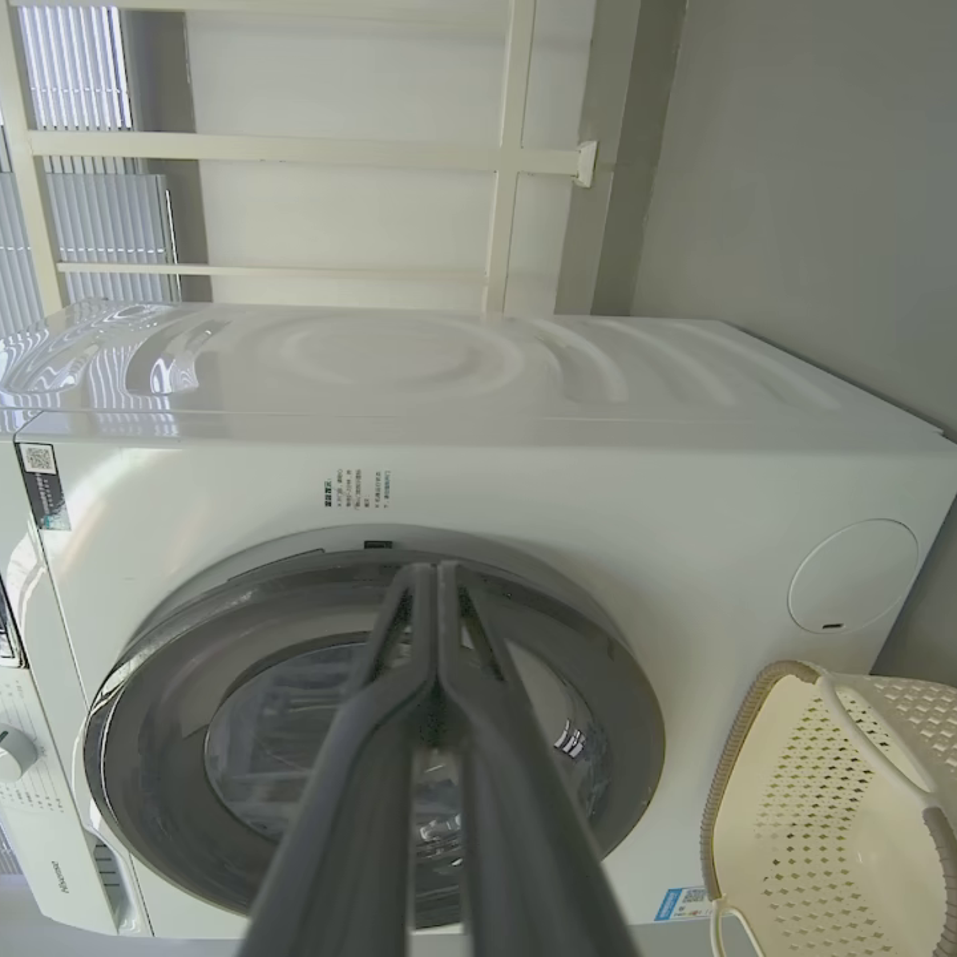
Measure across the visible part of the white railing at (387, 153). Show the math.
Physical size: about 86.5 cm
Edge pixels: (9, 157), (594, 152)
Size in pixels = sqrt((594 - 9)^2 + (157 - 152)^2) = 585 px
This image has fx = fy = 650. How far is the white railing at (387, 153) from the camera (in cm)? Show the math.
Distance from the camera = focal length * physical size / size in pixels = 650 * 86.5 / 585 = 96.1 cm
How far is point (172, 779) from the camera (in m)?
0.506
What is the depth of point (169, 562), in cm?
45.9
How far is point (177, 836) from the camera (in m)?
0.528
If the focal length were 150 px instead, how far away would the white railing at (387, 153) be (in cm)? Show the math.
Distance from the camera = focal length * physical size / size in pixels = 150 * 86.5 / 585 = 22.2 cm
